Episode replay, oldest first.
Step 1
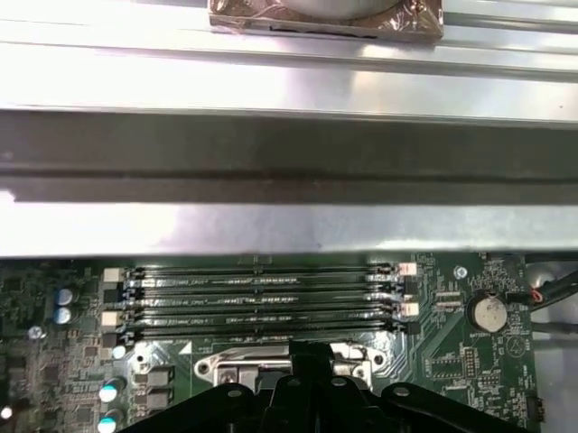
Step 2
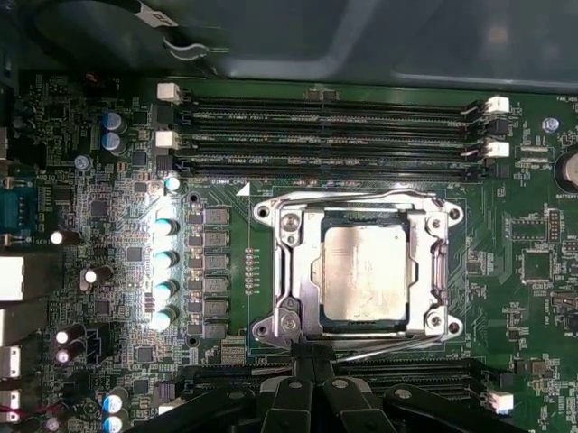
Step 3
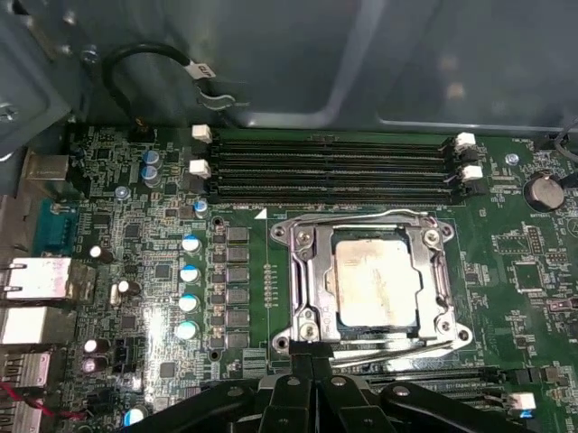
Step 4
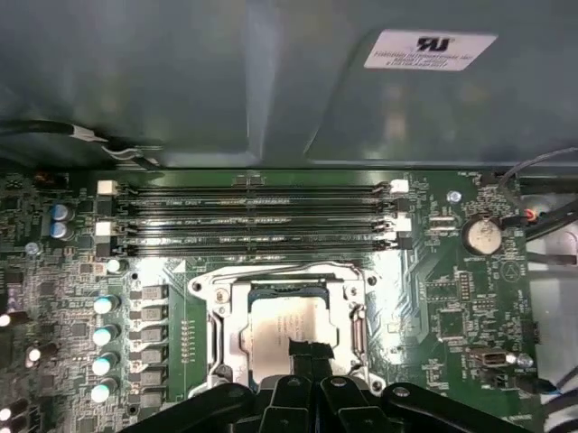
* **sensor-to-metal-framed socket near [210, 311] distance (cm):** 19
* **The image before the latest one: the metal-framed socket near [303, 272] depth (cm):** 18
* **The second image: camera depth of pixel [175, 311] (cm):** 17
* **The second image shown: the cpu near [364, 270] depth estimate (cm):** 17
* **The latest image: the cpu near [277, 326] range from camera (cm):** 18
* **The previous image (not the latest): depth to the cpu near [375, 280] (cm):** 18
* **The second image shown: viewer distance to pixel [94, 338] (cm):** 16
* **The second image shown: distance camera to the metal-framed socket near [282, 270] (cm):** 17
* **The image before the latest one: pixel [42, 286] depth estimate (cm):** 14
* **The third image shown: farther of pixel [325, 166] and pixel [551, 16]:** pixel [325, 166]
